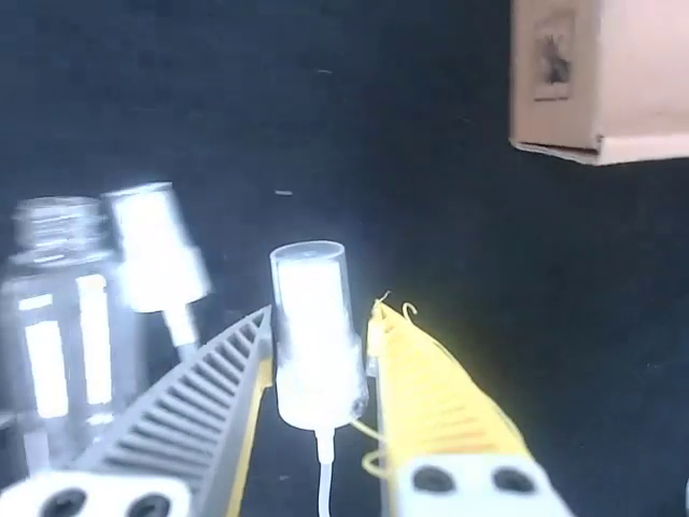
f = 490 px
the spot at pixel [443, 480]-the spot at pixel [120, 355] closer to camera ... The spot at pixel [443, 480].
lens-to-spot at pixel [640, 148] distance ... 0.127 metres.
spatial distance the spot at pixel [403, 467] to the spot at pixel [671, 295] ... 0.183 metres.
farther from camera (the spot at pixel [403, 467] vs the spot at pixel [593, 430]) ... The spot at pixel [593, 430].
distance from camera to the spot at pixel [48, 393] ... 0.193 metres.
